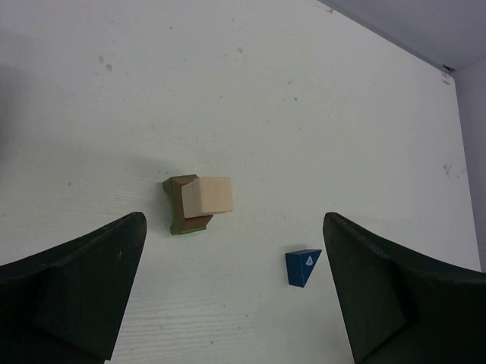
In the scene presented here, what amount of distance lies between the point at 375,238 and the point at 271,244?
288 mm

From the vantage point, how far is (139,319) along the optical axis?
291mm

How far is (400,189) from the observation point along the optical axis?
56.0cm

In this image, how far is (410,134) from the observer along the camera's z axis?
0.609 metres

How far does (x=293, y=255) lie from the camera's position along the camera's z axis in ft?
1.249

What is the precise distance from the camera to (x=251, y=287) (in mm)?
361

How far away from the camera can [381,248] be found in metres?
0.094

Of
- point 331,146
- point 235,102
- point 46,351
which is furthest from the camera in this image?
point 331,146

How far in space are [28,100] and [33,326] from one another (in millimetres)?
275

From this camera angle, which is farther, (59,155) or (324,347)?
(324,347)

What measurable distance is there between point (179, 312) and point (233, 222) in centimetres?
11.8

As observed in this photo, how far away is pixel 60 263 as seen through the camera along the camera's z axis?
0.084m

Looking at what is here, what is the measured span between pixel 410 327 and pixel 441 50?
2.766 ft

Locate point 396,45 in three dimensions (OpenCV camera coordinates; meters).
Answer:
(0.326, -0.303, 0.640)

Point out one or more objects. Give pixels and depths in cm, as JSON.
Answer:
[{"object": "tan cube", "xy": [206, 197], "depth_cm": 24.4}, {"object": "blue wedge", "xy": [303, 267], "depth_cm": 37.1}]

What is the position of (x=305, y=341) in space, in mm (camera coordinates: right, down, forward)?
(77, 208, 390)

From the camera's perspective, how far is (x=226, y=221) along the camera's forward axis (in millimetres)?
359

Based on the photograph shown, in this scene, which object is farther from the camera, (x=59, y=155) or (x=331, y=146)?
(x=331, y=146)
